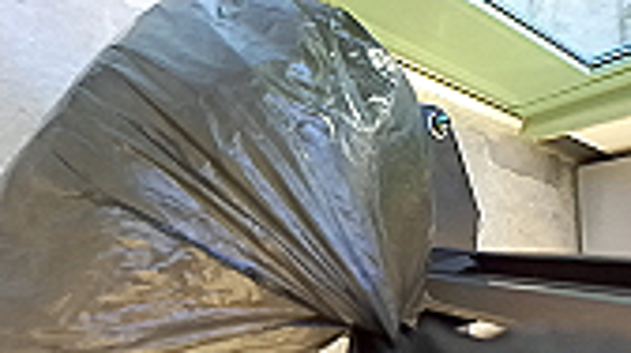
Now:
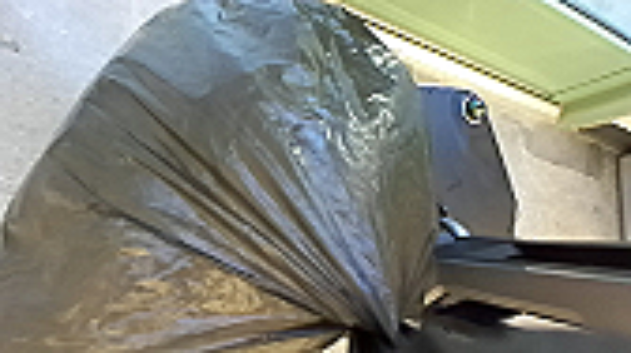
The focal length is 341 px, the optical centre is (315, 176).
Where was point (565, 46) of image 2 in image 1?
[524, 64]
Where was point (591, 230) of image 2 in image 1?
[551, 237]
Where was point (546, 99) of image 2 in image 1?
[511, 113]
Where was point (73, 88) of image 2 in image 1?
[41, 97]
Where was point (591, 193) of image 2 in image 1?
[551, 201]
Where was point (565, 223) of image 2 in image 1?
[527, 230]
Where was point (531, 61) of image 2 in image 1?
[494, 77]
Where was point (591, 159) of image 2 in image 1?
[551, 169]
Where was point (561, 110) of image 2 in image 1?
[523, 123]
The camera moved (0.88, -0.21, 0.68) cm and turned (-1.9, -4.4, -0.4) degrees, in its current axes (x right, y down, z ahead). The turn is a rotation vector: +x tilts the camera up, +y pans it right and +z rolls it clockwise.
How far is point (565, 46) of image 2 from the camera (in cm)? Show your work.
In image 1: (524, 64)
Lens distortion: small
With the camera's turn undone = (524, 64) rotated by (1.9, 4.4, 0.4) degrees = (566, 47)
Parallax in x = 566 - 565 = 1 px, too small to triangulate
Estimated depth ≈ 104.3 cm
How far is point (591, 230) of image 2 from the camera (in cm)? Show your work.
In image 1: (551, 237)
Lens distortion: small
With the camera's turn undone = (551, 237) rotated by (1.9, 4.4, 0.4) degrees = (590, 230)
Parallax in x = 590 - 591 = -1 px, too small to triangulate
Estimated depth ≈ 128.6 cm
